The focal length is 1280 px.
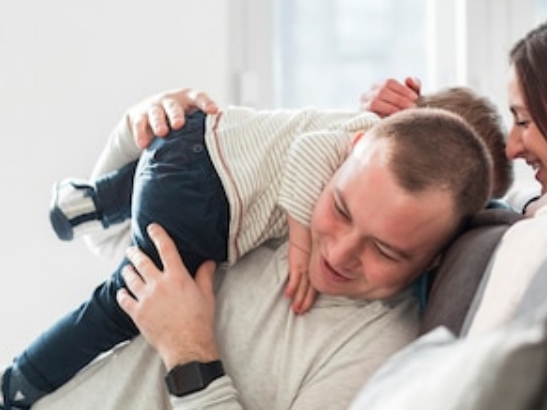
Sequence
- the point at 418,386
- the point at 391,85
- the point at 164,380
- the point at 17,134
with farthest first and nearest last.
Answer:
1. the point at 17,134
2. the point at 391,85
3. the point at 164,380
4. the point at 418,386

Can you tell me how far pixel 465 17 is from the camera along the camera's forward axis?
11.2 feet

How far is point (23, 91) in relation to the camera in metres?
3.19

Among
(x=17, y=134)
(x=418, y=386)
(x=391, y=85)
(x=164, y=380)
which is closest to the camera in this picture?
(x=418, y=386)

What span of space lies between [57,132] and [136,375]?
5.17 feet

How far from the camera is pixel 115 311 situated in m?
1.76

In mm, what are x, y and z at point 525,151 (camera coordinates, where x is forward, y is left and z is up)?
(1945, -386, 82)

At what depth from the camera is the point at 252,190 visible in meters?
1.71

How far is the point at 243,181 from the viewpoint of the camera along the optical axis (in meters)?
1.72

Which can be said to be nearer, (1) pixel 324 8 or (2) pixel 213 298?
(2) pixel 213 298

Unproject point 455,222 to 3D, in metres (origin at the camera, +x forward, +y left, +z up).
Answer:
(1.62, -0.23, -0.02)

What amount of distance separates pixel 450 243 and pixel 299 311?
21 centimetres

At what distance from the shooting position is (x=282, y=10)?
11.3 feet

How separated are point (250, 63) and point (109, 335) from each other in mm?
1662

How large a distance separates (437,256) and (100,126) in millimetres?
1697

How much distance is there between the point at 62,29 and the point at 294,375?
5.95 ft

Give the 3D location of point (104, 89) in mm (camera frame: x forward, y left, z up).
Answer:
(3224, 421, 288)

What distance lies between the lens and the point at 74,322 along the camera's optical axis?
5.85 feet

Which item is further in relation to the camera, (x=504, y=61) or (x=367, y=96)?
(x=504, y=61)

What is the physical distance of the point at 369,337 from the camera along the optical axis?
5.32 ft

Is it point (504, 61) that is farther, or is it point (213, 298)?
point (504, 61)

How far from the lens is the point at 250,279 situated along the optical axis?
5.68ft

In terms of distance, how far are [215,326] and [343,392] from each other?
240 millimetres
